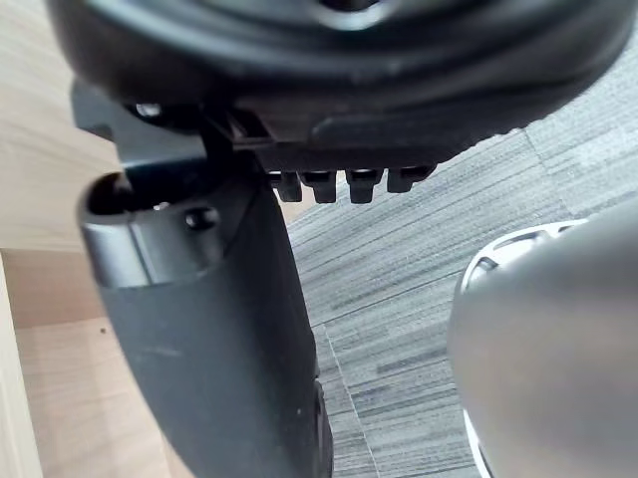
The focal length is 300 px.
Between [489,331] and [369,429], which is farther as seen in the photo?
[369,429]

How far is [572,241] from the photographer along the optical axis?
11.3 centimetres

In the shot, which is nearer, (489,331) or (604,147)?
(489,331)

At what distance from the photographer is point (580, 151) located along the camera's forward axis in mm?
505

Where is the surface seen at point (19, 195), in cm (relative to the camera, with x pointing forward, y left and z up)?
(27.2, 28.1, 4.3)

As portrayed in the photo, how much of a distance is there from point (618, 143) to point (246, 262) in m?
0.673

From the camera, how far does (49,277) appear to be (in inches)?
15.78

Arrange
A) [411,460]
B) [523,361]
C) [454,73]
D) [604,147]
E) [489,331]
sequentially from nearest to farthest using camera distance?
[454,73], [523,361], [489,331], [604,147], [411,460]

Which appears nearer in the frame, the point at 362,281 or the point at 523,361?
the point at 523,361

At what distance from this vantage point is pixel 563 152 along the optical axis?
0.514 m

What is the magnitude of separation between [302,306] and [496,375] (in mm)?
133

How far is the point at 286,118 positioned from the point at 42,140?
0.303 metres

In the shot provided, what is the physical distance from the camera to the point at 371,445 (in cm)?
59.6

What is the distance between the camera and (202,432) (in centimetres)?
6.0

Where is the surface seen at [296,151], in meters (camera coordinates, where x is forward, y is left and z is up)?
(0.070, 0.007, 0.021)

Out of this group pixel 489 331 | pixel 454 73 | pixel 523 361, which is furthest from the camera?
pixel 489 331

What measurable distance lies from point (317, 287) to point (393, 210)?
233 millimetres

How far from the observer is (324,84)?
46mm

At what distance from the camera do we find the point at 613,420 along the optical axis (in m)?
0.097

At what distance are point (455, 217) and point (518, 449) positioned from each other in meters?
0.490

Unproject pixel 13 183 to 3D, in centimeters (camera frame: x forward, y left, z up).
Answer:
(25.9, 27.3, 5.1)

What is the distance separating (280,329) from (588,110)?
2.225 feet

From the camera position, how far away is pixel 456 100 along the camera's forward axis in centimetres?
5.0
